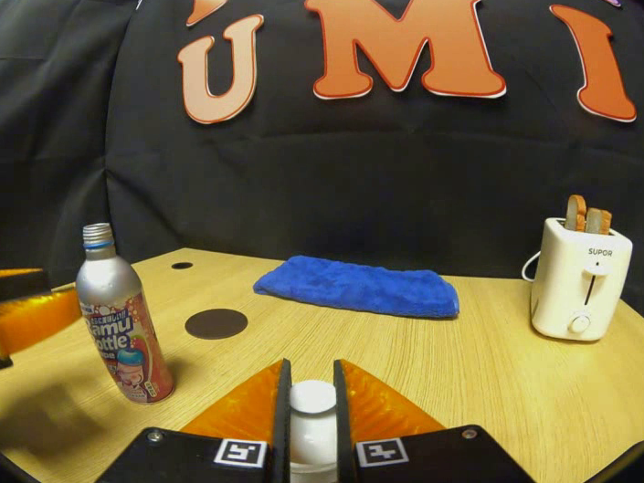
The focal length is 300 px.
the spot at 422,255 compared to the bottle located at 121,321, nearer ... bottle located at 121,321
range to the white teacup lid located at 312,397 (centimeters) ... 11.6
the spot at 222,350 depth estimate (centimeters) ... 34.7
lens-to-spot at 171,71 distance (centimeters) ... 65.9
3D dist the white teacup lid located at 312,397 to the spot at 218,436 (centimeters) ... 5.1
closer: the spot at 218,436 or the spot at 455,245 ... spot at 218,436
